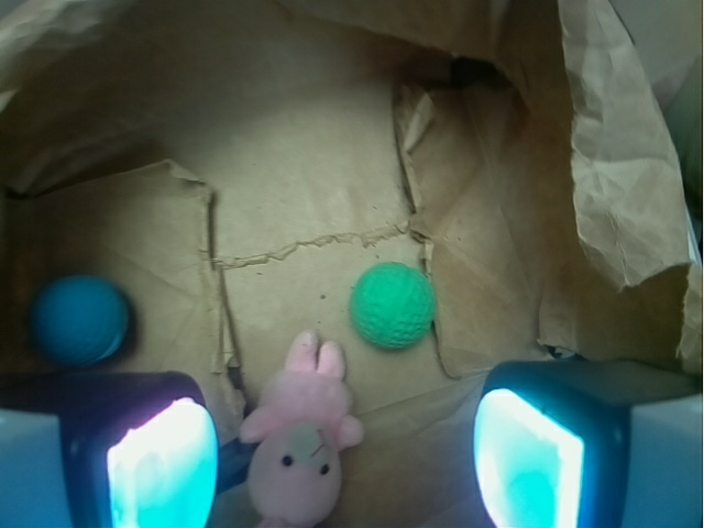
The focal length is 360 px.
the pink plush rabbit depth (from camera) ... 5.3 inches
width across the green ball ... 1.5 inches
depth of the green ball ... 6.2 inches
